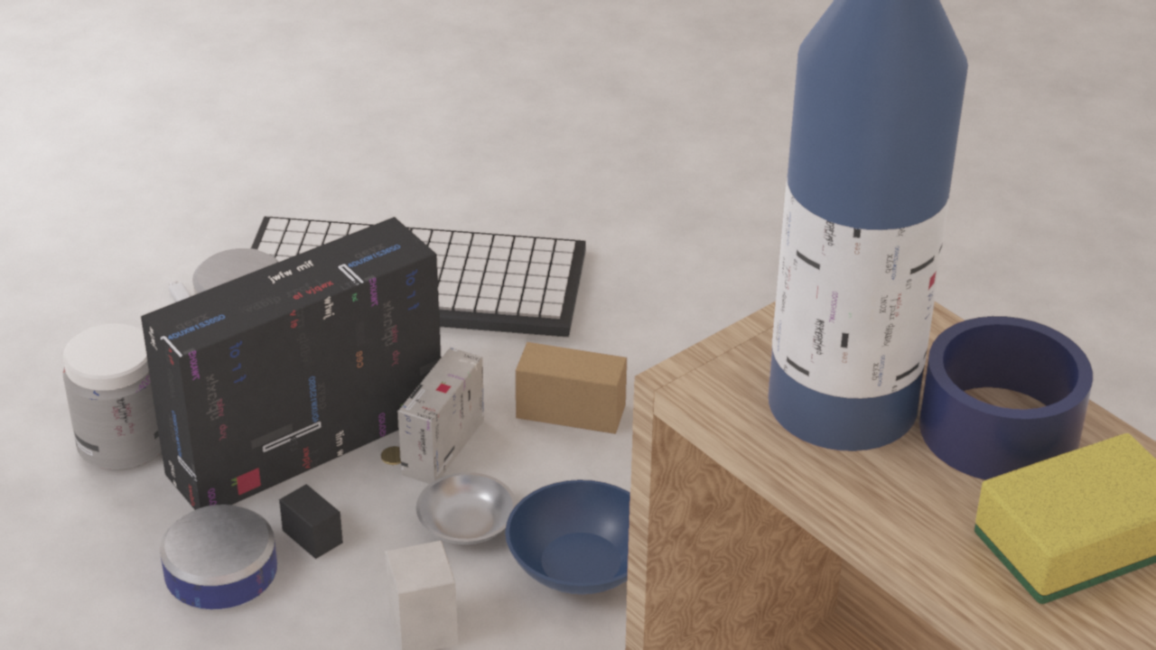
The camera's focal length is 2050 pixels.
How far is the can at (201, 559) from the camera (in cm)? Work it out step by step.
Physical span ≈ 8.4 cm
Endpoints: (161, 565), (276, 549)
Span in the image = √((276 - 161)² + (565 - 549)²) = 116 px
Depth = focal length × physical span / span in the image = 2050 × 8.4 / 116 = 148.4 cm
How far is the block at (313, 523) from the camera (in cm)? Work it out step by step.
Physical span ≈ 5.7 cm
Endpoints: (283, 497), (339, 545)
Span in the image = √((339 - 283)² + (545 - 497)²) = 74 px
Depth = focal length × physical span / span in the image = 2050 × 5.7 / 74 = 157.9 cm
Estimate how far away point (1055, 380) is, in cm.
119.1
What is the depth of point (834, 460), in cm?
116.7
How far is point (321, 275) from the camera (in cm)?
158.1
